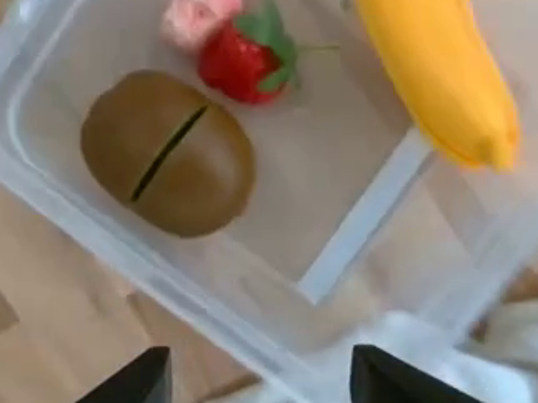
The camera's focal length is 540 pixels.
Starting at the brown ball in the picture, which direction, left or right, leads horizontally to the red strawberry at x=249, y=55?
=> Right
In image coordinates where x increases rightward, what sign, positive or negative, does the horizontal displacement from the brown ball to the red strawberry at x=249, y=55 have?
=> Positive
Between the tupperware and the image centre, which has the larger pixel x-coordinate, the object or the centre?
=> The object
After spinning the image a half circle, would the tupperware lie left or right of centre?
=> Left
